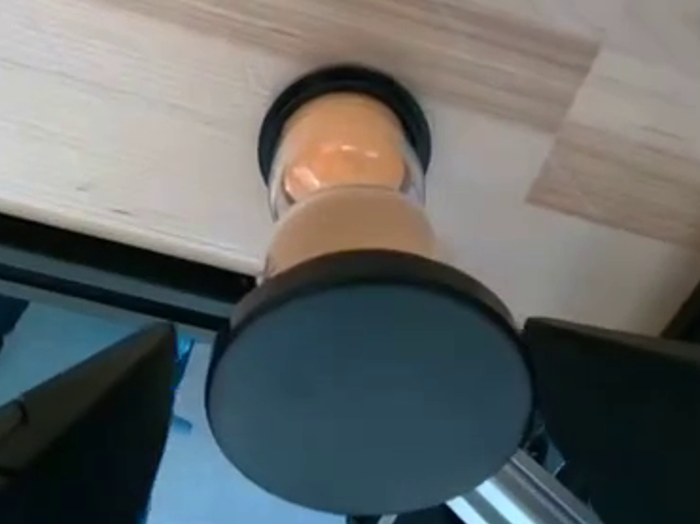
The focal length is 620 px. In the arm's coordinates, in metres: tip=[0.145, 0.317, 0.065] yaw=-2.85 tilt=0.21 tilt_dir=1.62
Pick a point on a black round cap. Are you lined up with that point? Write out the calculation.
Black round cap: at (367, 381)
Spot straight below the gripper: (361, 349)
Offset right in the image: about -0.001 m
Offset up in the image: about 0.015 m (measured in the arm's xy plane; from this camera angle, the point appears below the landing spot)
Image right, in the arm's axes = (cos(yaw), sin(yaw)) = (cos(-2.85), sin(-2.85)) = (-0.958, -0.287)
Image up, in the arm's axes = (-sin(yaw), cos(yaw)) = (0.287, -0.958)
Move = offset right * image right + offset up * image up = -0.001 * (-0.958, -0.287) + 0.015 * (0.287, -0.958) = (0.005, -0.014) m
Goal = tip + move = (0.145, 0.317) + (0.005, -0.014) = (0.150, 0.303) m
Distance to move = sqrt(0.005^2 + (-0.014)^2) = 0.015 m
Lined up (within 0.02 m)? 0.015 < 0.02, so yes
